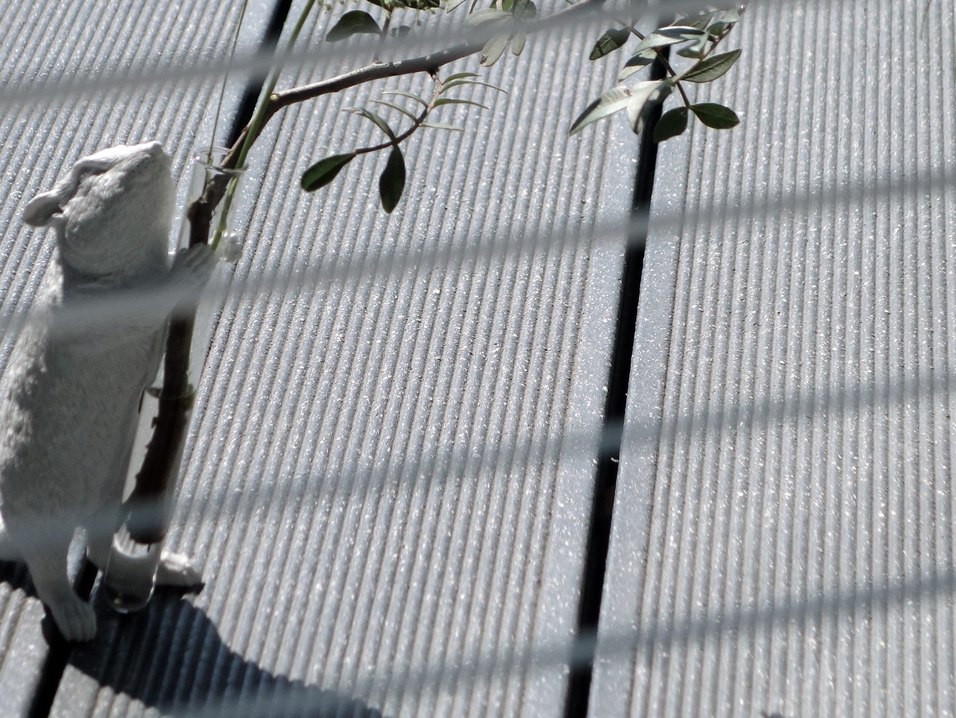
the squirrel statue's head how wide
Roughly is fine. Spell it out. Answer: Thirty-seven millimetres
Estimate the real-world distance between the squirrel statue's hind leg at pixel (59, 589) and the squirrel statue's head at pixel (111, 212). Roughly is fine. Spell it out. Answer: One hundred twenty-one millimetres
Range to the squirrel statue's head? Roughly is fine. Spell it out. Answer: Five hundred sixty millimetres
